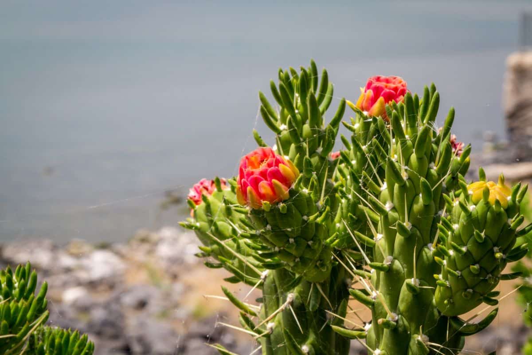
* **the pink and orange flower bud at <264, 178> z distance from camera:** 638mm
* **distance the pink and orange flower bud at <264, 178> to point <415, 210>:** 120mm
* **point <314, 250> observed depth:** 652mm
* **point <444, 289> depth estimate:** 631mm
